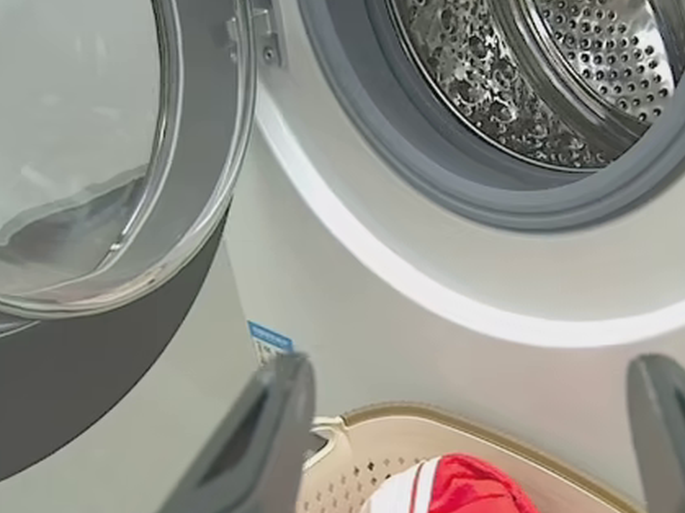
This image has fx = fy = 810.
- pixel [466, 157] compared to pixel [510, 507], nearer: pixel [510, 507]
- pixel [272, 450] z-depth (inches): 4
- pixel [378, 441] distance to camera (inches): 24
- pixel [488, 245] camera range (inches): 22
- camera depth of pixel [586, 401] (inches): 20
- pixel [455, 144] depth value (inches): 23
